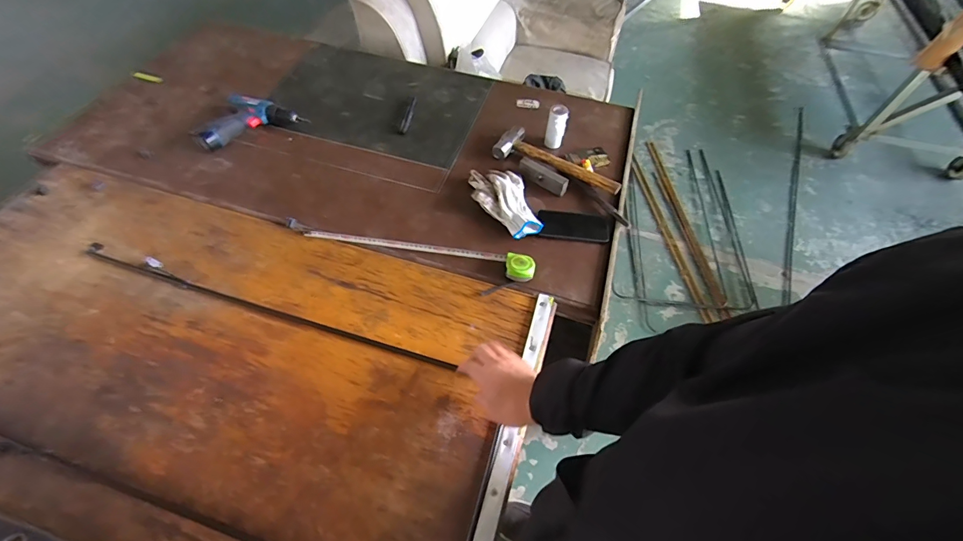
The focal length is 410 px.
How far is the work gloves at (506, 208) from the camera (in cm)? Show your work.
Edges: (472, 169), (537, 234)
True size across the line of sight ≈ 20.4 cm
Apparent size = √((537 - 472)² + (234 - 169)²) = 92 px
Distance = focal length × true size / apparent size = 410 × 20.4 / 92 = 90.9 cm
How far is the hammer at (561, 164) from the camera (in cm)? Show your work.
Edges: (492, 147), (620, 185)
True size across the line of sight ≈ 32.1 cm
Apparent size = √((620 - 492)² + (185 - 147)²) = 134 px
Distance = focal length × true size / apparent size = 410 × 32.1 / 134 = 98.2 cm
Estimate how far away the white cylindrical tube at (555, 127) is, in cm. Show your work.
Edges: (561, 104), (552, 149)
True size across the line of sight ≈ 11.5 cm
Apparent size = √((561 - 552)² + (149 - 104)²) = 46 px
Distance = focal length × true size / apparent size = 410 × 11.5 / 46 = 102.5 cm
